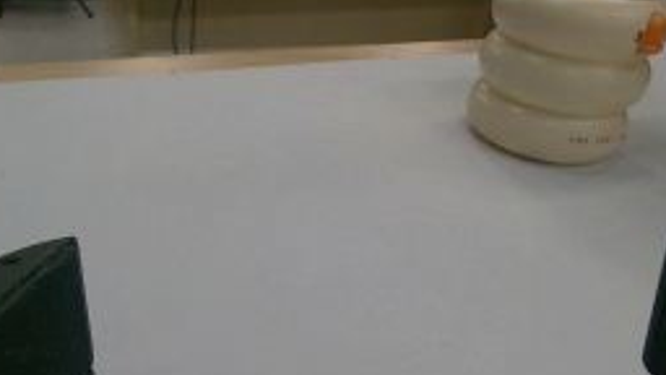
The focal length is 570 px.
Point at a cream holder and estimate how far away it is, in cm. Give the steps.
Position in the image: (573, 42)
Edge pixels: (484, 43), (643, 90)
Span in the image = √((643 - 484)² + (90 - 43)²) = 166 px
Physical span ≈ 9.6 cm
Depth = focal length × physical span / span in the image = 570 × 9.6 / 166 = 33.0 cm
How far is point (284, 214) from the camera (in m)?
0.280
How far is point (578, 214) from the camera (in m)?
0.307
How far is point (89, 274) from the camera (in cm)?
23.1
